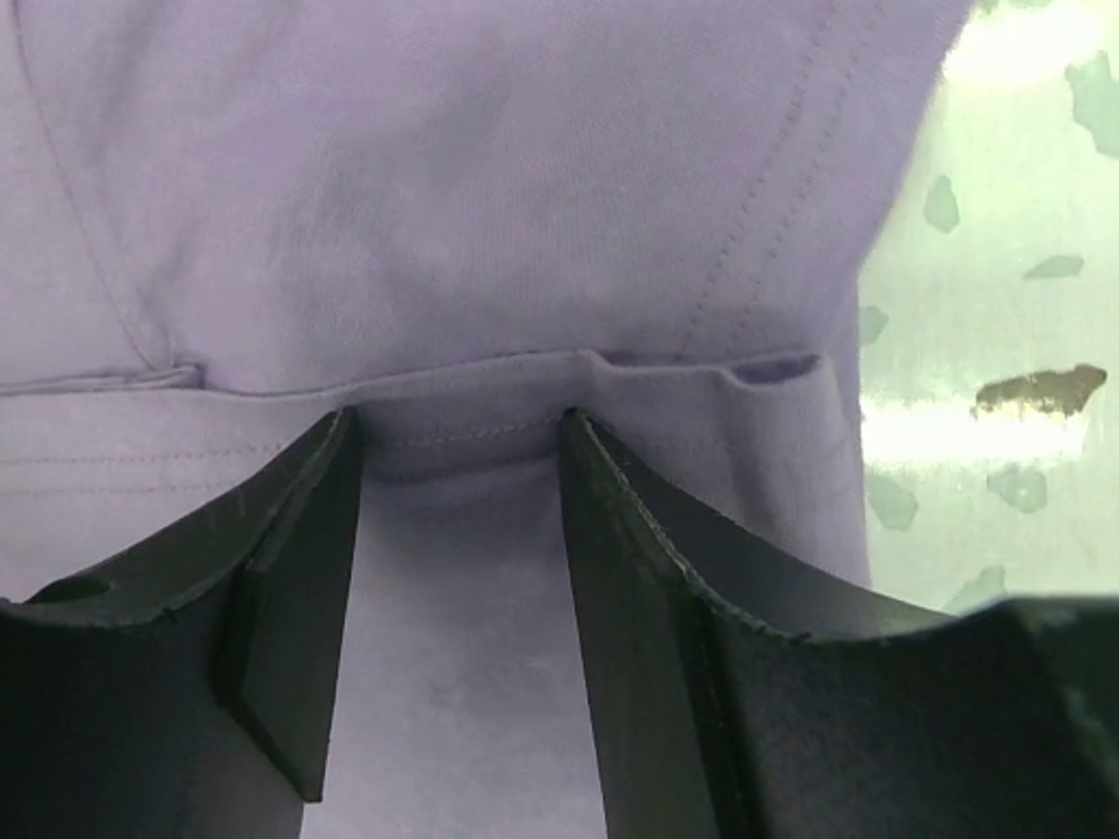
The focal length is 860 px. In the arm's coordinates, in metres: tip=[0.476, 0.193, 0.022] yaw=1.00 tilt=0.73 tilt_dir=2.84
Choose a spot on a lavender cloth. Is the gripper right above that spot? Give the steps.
Lavender cloth: pixel (191, 124)
Going straight down, the gripper lands at: (462, 430)
Error right in the picture ≈ -0.048 m
Error up in the picture ≈ 0.053 m
Picture right, in the arm's axes = (cos(yaw), sin(yaw)) = (cos(1.00), sin(1.00)) = (0.540, 0.841)
Picture up, in the arm's axes = (-sin(yaw), cos(yaw)) = (-0.841, 0.540)
Move = error right × picture right + error up × picture up = -0.048 × (0.540, 0.841) + 0.053 × (-0.841, 0.540) = (-0.070, -0.012) m
Goal = tip + move = (0.476, 0.193) + (-0.070, -0.012) = (0.406, 0.181) m
Length of the move = √((-0.070)² + (-0.012)²) = 0.071 m
Lined up (within 0.02 m)? 0.071 ≥ 0.02, so no
